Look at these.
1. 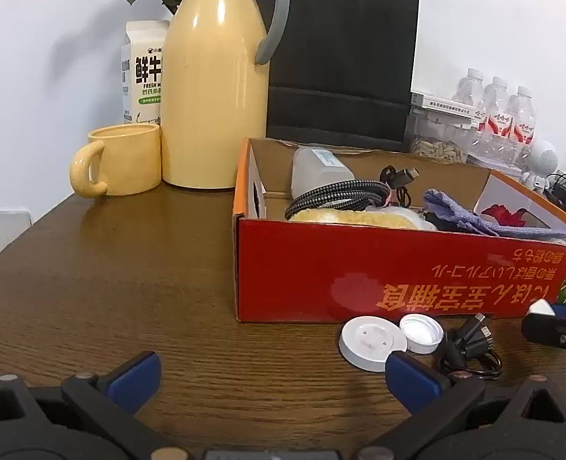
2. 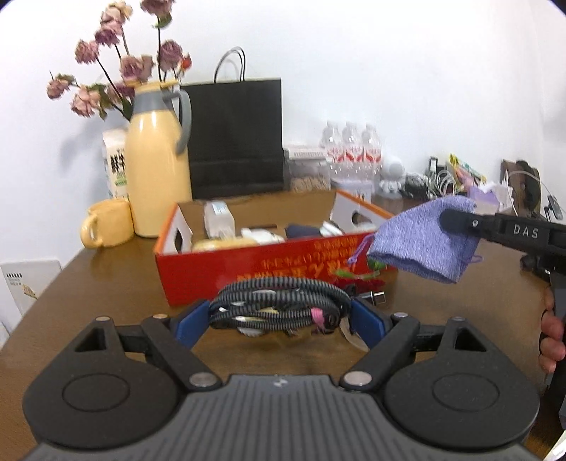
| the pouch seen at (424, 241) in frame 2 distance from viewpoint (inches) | 8.3 |
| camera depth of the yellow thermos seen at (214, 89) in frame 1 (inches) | 14.9 |
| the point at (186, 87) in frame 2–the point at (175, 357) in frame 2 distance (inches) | 25.4 |
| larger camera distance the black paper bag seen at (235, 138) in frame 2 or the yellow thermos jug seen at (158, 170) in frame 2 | black paper bag |
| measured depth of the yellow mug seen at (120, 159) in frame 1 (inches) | 15.0 |
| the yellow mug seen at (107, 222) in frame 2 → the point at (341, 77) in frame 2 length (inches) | 28.8 |
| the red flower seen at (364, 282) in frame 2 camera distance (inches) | 12.3 |
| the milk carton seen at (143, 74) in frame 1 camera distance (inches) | 17.4 |
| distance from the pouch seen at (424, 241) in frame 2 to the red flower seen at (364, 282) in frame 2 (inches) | 4.6 |
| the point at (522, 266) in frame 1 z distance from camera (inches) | 8.1 |
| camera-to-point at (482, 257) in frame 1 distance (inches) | 7.8 |
